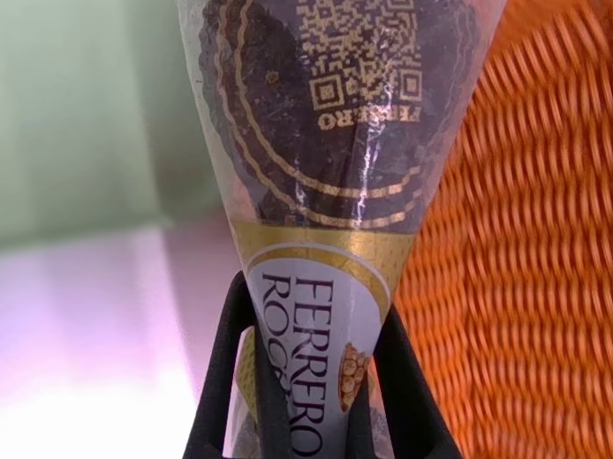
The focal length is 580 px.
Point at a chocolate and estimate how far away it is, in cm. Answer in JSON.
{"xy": [336, 58], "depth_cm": 6.9}
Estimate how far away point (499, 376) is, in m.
0.325
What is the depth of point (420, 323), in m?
0.321
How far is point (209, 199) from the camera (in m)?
0.274
